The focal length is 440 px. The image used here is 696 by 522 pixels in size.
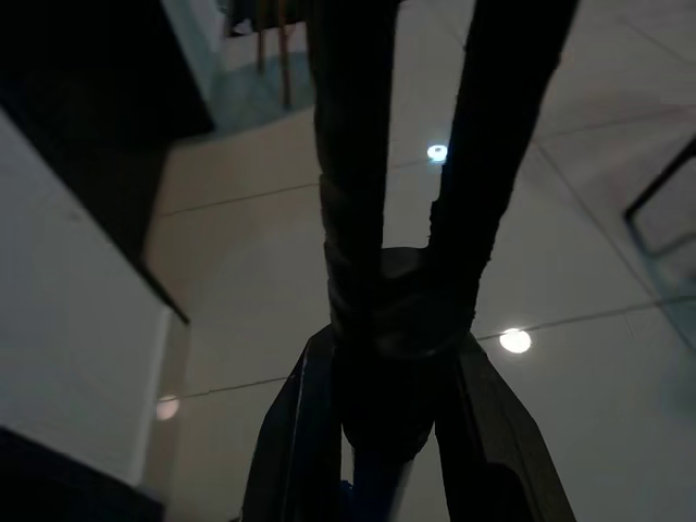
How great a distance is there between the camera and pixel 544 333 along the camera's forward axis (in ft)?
2.519

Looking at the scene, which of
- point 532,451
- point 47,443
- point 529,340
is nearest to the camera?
point 532,451

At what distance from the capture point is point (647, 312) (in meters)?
0.769

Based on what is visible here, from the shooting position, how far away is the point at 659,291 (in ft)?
2.583

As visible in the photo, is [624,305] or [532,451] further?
[624,305]

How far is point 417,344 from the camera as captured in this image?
0.216ft

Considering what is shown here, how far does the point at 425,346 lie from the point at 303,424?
0.023 metres

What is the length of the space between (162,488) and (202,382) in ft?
0.594

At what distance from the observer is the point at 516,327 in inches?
30.66

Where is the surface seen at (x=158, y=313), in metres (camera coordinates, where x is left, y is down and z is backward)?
(0.349, 0.114, -0.793)

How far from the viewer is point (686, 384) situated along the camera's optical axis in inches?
27.61

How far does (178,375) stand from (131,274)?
0.212 m

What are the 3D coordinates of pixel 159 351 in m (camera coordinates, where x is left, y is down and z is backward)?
(0.339, 0.180, -0.774)

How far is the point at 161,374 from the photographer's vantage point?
0.769 m

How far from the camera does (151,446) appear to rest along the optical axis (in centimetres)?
69.2

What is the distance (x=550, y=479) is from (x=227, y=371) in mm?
803

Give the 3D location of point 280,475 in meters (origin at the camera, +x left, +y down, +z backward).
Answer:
(0.010, 0.033, -0.064)

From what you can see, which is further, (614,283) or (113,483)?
(614,283)

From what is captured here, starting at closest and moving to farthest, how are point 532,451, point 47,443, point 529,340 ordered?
point 532,451
point 47,443
point 529,340

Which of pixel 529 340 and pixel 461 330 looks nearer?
pixel 461 330

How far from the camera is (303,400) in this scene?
73mm

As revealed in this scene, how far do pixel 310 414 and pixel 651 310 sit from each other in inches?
35.27

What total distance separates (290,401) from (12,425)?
0.529 meters
